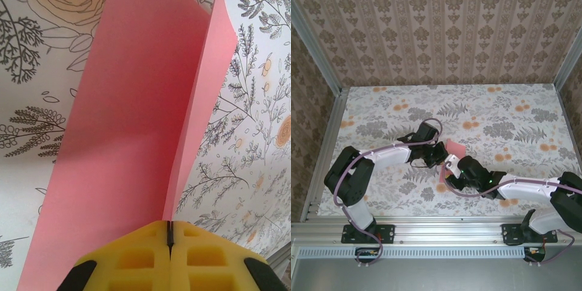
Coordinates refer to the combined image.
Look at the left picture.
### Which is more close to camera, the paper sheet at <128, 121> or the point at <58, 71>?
point at <58, 71>

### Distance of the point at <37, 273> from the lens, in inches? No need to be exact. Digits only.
5

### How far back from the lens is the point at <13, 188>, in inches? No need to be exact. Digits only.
4

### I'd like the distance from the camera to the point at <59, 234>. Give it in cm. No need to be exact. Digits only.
13

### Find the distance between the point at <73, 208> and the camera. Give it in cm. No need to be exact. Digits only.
13

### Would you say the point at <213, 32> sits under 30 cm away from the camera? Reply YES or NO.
YES

